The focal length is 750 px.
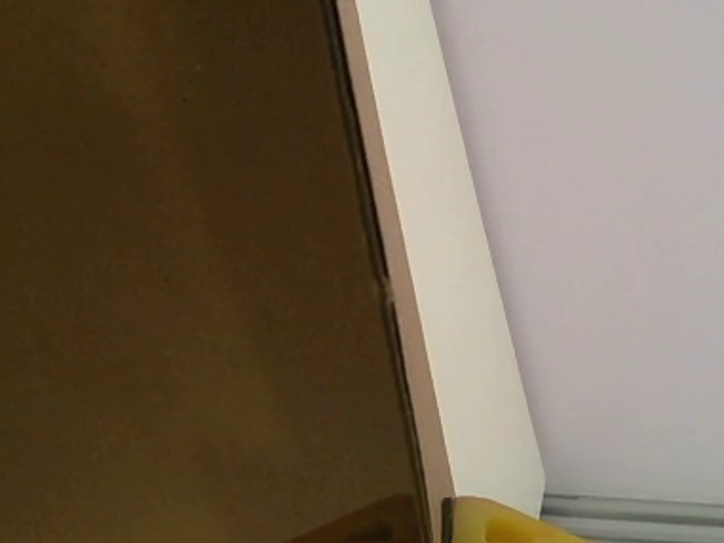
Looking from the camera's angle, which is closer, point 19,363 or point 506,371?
point 19,363

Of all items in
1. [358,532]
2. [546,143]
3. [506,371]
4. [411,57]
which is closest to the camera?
[358,532]

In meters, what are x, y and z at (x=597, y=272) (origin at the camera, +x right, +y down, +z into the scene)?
(0.167, 0.001, 0.510)

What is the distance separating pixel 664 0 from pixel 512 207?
168mm

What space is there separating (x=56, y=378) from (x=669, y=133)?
393 millimetres

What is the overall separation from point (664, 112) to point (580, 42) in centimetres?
6.6

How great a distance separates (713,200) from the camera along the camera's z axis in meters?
0.446

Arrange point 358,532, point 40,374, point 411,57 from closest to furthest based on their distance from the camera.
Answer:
1. point 358,532
2. point 40,374
3. point 411,57

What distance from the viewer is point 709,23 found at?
0.381 m

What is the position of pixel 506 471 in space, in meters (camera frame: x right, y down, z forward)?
(0.106, 0.147, 0.537)

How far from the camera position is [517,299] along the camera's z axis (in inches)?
21.60

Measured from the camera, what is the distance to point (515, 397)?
570 millimetres

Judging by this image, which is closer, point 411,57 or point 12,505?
point 12,505

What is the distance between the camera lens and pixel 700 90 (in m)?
0.406

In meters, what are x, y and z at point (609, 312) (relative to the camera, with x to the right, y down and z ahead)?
(0.182, 0.030, 0.531)

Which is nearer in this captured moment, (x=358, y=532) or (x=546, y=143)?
(x=358, y=532)

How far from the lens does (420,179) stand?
1.311 feet

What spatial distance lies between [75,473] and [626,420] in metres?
0.537

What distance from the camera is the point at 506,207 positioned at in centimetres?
50.3

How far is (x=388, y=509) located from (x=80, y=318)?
0.217ft

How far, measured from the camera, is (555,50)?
42.3 cm

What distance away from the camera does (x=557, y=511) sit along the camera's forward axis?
2.215 ft

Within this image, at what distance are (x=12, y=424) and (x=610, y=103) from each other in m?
0.382
